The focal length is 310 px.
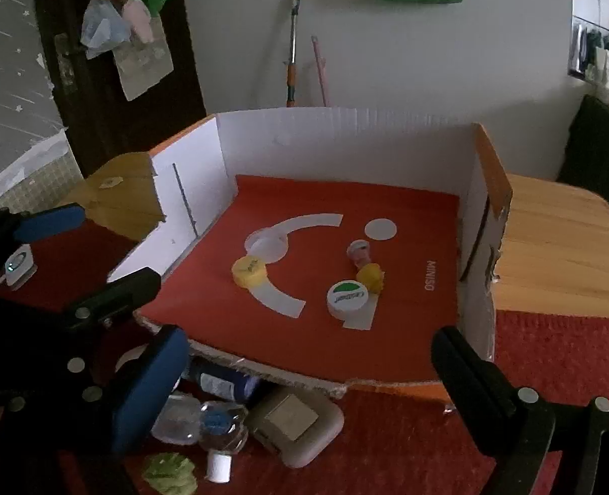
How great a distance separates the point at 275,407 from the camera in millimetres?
168

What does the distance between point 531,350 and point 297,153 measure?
0.291m

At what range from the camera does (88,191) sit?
492mm

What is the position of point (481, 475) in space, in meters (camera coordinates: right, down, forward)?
(0.106, 0.139, 0.126)

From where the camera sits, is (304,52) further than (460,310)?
Yes

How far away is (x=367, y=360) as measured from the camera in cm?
19.8

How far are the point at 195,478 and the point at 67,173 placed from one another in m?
1.170

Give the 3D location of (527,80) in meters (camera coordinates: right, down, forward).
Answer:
(0.867, -0.644, 0.838)

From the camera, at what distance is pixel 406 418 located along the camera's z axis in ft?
0.547

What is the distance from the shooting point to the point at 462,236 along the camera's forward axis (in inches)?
10.82

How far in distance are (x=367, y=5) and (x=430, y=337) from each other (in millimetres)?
1237

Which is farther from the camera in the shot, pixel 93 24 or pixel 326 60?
pixel 326 60

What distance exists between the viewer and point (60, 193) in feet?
2.855

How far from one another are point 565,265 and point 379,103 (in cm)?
114.3

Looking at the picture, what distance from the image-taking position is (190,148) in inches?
11.37

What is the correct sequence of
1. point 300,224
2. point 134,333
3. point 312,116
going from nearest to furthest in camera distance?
1. point 134,333
2. point 312,116
3. point 300,224

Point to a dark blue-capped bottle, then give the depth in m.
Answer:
(222, 381), 0.177 m

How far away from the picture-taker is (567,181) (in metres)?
0.982

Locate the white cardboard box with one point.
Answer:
[259,365]
